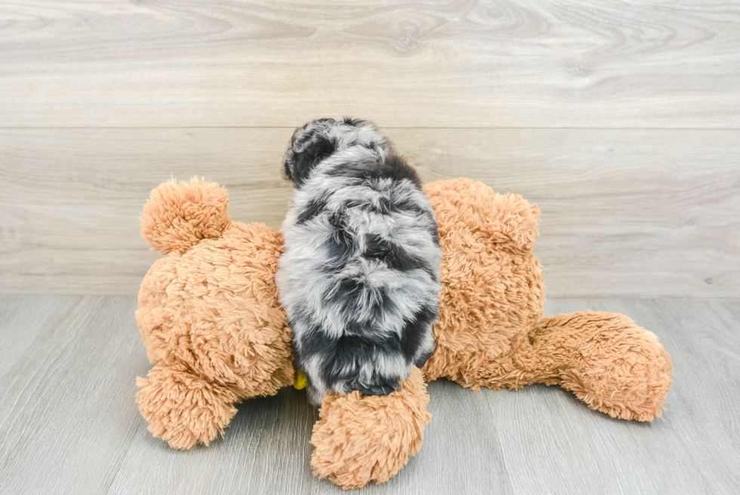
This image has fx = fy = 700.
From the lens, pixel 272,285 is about 66 centimeters away.
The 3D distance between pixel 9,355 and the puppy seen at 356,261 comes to 47 centimeters.
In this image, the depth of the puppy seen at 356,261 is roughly 60 centimeters.
